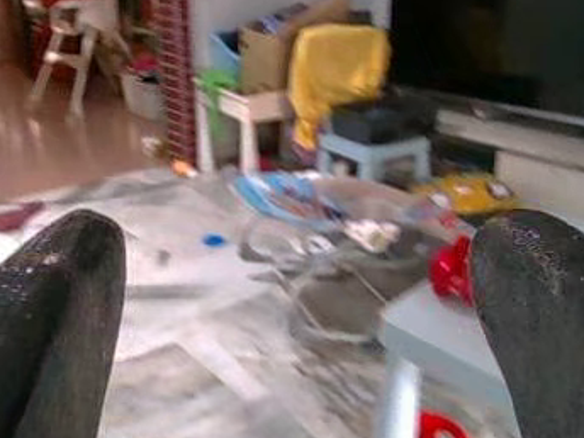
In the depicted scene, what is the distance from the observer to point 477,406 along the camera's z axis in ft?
4.745

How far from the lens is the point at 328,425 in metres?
1.399

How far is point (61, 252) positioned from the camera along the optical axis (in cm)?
8.0

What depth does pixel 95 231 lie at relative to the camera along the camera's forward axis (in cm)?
9.1

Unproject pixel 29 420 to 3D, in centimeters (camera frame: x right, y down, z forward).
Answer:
(-2.4, 1.8, 6.1)

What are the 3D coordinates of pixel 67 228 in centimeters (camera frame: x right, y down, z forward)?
(-2.9, 0.1, 8.8)

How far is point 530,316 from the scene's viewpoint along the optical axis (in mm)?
88

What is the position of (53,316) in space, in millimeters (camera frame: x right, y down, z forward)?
(-25, 10, 70)

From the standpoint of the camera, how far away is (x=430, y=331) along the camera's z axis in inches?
35.83

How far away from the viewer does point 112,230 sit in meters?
0.098

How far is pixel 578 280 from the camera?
80 mm

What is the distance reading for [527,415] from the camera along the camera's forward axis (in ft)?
0.302
